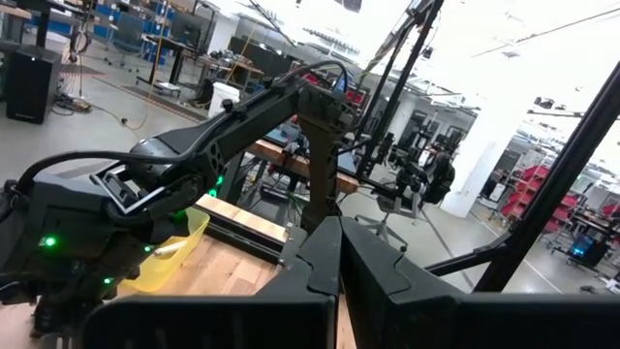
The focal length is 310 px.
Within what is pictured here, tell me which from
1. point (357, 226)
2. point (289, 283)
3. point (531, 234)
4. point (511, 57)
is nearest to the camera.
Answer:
point (289, 283)

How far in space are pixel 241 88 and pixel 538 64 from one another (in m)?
4.595

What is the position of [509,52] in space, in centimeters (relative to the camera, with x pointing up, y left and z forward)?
(182.5, -289.8, 456.5)

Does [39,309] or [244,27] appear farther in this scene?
[244,27]

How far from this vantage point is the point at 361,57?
502.3 cm

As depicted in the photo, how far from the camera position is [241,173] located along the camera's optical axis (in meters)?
2.177

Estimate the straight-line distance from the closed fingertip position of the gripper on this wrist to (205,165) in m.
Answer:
0.252

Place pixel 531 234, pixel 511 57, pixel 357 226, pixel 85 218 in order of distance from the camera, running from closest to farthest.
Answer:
pixel 357 226 < pixel 85 218 < pixel 531 234 < pixel 511 57

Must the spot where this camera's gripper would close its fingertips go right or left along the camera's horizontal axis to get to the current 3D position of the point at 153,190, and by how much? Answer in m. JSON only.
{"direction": "left", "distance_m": 0.160}

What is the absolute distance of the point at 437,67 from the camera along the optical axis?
495.4cm

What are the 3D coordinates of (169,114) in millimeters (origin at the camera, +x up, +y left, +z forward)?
(918, 2111, 4616)

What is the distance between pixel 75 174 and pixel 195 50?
3440mm

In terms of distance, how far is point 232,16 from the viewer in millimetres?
5198

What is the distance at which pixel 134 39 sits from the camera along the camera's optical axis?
5.222 meters

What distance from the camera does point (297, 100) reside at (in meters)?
0.413

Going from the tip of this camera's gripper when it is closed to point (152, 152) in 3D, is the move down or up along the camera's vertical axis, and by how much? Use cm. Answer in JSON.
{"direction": "up", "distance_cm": 4.4}

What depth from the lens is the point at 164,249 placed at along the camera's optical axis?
0.565m

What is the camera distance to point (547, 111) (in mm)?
4878

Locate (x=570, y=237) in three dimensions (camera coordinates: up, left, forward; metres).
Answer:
(-1.031, -4.442, 5.338)

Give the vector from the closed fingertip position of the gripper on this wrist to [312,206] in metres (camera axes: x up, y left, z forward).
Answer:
(-0.037, 0.009, 0.506)

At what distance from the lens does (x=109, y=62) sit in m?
5.512

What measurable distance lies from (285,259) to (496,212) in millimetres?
5855

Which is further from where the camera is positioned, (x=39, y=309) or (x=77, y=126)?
(x=77, y=126)

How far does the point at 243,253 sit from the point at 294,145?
122.5cm

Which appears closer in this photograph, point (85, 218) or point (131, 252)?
point (85, 218)

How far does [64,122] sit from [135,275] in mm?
3577

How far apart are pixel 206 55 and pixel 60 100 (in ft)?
7.876
